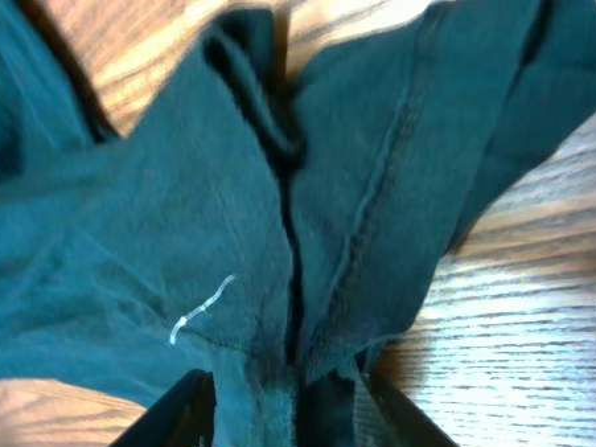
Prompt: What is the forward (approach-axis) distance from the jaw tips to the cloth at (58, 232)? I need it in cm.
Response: 10.6

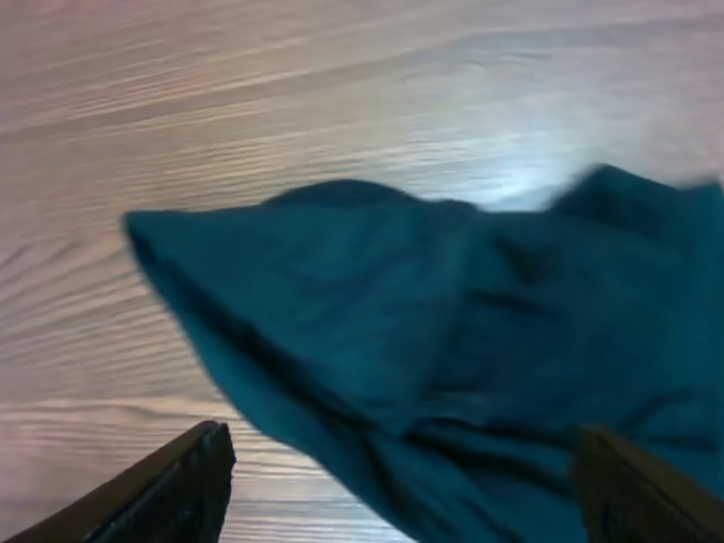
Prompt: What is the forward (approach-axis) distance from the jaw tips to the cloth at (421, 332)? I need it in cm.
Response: 18.6

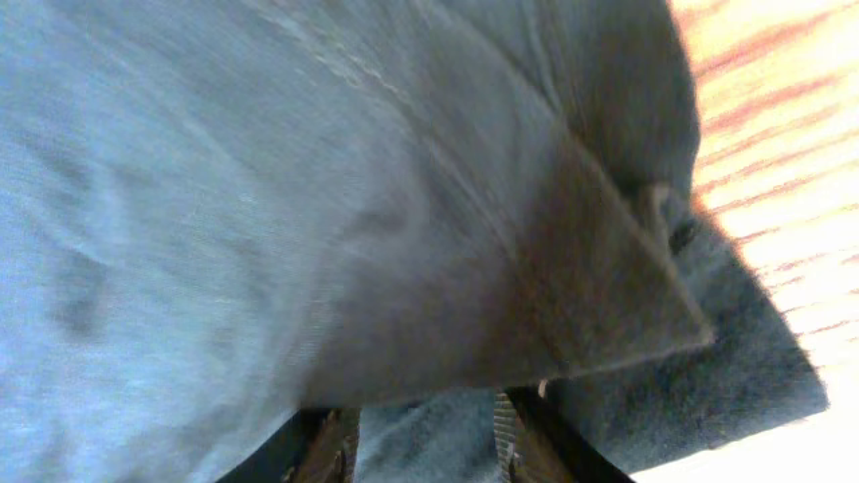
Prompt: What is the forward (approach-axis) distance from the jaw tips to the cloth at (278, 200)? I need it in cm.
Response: 1.8

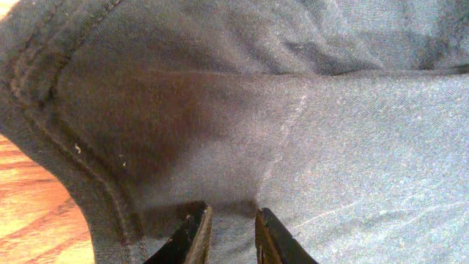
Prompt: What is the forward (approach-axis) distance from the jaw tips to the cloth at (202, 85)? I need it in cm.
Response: 1.4

